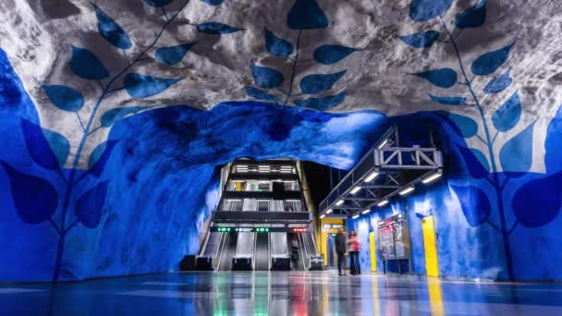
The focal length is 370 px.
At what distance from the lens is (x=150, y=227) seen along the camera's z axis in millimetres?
14492

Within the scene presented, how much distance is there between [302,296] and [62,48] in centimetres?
658

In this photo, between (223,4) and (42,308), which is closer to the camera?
(42,308)

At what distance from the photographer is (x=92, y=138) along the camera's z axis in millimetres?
8938

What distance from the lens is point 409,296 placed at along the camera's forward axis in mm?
4641

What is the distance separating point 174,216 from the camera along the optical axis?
17359mm

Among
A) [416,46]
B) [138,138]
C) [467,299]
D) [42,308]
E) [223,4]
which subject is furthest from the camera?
[138,138]

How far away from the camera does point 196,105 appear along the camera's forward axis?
32.2ft

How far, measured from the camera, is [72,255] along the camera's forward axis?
8.69 meters

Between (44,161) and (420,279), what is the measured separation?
986 centimetres

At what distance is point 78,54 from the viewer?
7.40 m

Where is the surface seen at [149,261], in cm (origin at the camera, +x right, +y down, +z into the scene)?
(-550, 434, 1529)

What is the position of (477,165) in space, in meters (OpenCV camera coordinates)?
(5.24, 0.21, 9.77)

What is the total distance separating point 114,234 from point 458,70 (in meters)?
10.4

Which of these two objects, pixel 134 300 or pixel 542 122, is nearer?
pixel 134 300

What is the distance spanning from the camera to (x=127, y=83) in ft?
27.5

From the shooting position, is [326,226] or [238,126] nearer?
[238,126]

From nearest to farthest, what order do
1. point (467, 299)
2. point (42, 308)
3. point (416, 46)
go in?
point (42, 308), point (467, 299), point (416, 46)

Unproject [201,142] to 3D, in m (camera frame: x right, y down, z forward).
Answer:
(-2.69, -0.52, 12.49)

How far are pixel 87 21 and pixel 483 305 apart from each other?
296 inches

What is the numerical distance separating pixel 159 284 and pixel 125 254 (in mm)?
5175

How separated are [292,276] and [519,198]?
6.85 m

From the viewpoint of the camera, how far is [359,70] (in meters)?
8.57
